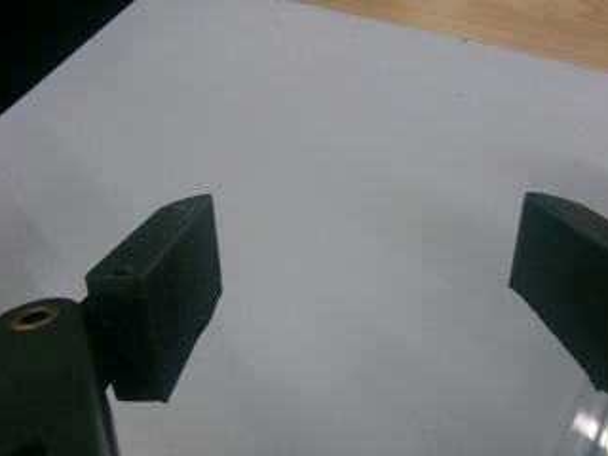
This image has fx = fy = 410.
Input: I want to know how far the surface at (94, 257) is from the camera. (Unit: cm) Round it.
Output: 32 centimetres
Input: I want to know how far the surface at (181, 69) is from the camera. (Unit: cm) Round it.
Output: 41 centimetres
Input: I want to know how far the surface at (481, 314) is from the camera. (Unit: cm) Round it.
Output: 20 centimetres
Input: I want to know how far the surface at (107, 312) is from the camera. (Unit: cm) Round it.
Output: 7 centimetres
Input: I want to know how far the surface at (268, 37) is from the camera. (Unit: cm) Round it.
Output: 39 centimetres
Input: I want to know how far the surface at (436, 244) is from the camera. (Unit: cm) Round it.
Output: 23 centimetres
